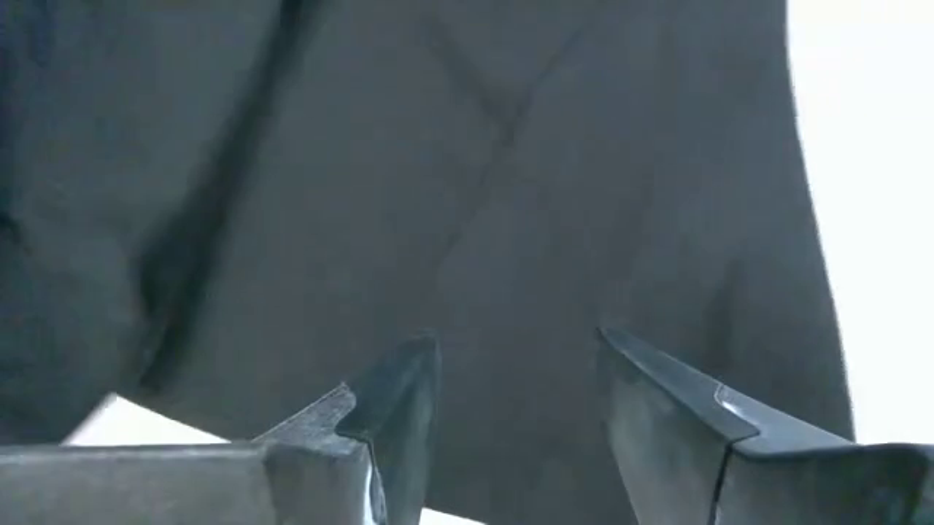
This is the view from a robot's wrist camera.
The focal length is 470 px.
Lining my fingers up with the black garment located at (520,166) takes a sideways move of 0.3 in to the right.
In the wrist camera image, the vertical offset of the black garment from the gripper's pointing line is 1.2 in up.
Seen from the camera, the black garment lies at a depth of 7.2 in.
